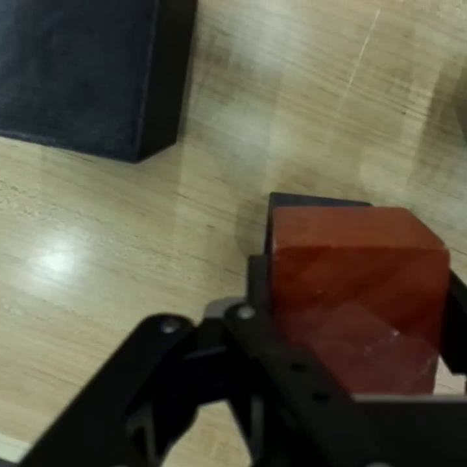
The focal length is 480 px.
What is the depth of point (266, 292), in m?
0.136
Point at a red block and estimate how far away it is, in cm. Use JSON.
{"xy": [359, 257], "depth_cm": 13.4}
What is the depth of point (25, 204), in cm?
24.3
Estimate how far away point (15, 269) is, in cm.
25.4
